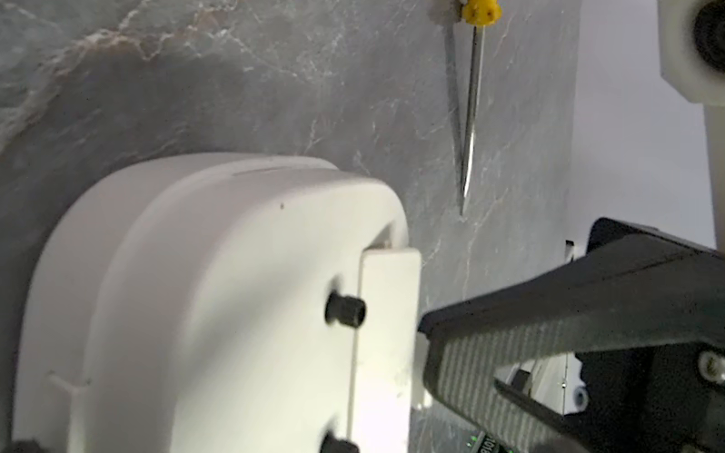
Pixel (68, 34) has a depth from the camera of 10.4 cm.
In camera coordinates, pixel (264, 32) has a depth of 15.6 cm.
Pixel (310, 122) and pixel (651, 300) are 9.7 cm apart.
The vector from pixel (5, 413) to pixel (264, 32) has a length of 10.0 cm.
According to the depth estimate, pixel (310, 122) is 18.4 cm from the camera.
